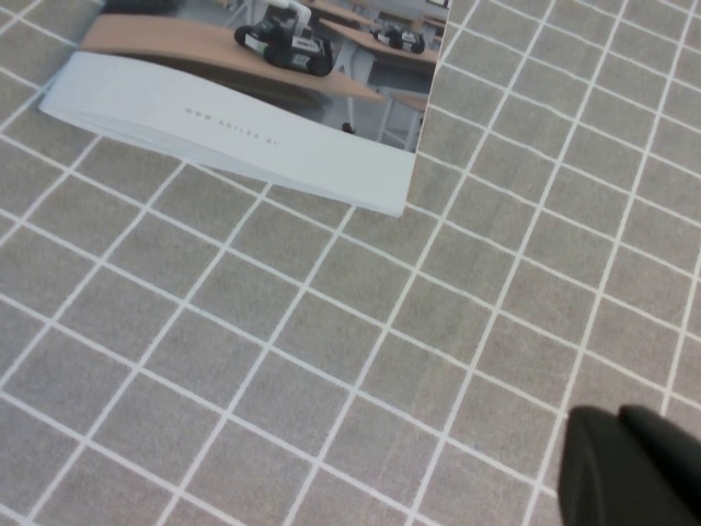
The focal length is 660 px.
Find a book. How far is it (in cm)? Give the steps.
Location: (300, 95)
Opposite edges: (87, 31), (424, 109)
Apparent size = sqrt((424 - 87)^2 + (109 - 31)^2) = 346 px
Real size ≈ 20.7 cm
Distance = focal length * real size / apparent size = 660 * 20.7 / 346 = 39.5 cm
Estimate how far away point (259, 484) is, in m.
0.30
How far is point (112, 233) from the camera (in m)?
0.35
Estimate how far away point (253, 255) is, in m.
0.35
